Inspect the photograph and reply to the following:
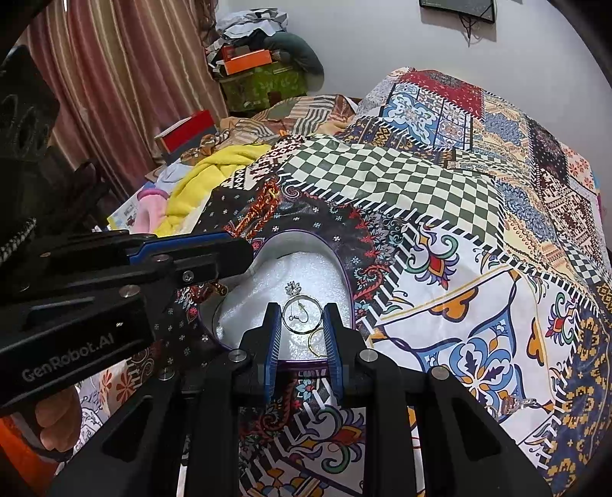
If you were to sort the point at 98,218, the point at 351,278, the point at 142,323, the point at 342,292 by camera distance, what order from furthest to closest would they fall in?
1. the point at 98,218
2. the point at 351,278
3. the point at 342,292
4. the point at 142,323

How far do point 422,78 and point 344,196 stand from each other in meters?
0.536

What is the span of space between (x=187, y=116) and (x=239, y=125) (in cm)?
92.9

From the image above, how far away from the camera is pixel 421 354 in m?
0.133

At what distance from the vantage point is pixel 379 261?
7.24 inches

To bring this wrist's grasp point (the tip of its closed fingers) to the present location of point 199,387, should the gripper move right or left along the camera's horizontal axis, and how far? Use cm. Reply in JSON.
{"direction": "left", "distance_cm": 3.3}

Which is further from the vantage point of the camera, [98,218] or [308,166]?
[98,218]

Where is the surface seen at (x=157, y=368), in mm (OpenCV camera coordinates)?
(-117, 96, 154)

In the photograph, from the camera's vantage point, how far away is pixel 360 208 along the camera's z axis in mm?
210

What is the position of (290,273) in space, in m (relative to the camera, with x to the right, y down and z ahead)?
(-0.006, 0.014, 0.161)

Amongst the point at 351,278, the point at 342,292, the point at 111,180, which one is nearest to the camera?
the point at 342,292

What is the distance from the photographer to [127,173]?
120.4 centimetres

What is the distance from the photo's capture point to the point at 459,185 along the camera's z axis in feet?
0.632

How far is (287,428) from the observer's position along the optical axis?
0.378 feet

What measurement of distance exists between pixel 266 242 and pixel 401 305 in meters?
0.108

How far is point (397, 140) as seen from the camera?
15.46 inches

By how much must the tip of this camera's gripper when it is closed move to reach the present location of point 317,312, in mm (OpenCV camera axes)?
(10, -1, 10)

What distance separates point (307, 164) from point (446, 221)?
0.531 ft

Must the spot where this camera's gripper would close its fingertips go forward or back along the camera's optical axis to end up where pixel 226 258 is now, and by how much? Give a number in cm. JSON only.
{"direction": "back", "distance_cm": 2.2}

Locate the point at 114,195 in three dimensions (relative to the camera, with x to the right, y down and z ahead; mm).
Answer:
(-1239, -387, 1210)

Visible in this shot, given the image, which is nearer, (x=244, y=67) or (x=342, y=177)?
(x=342, y=177)

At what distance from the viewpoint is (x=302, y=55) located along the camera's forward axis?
1.103 meters

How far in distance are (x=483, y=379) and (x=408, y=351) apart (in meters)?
0.068

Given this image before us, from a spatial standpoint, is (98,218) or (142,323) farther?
(98,218)

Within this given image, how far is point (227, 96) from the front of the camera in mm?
1355

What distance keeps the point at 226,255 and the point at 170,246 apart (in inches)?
1.06

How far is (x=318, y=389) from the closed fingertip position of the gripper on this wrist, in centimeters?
5.1
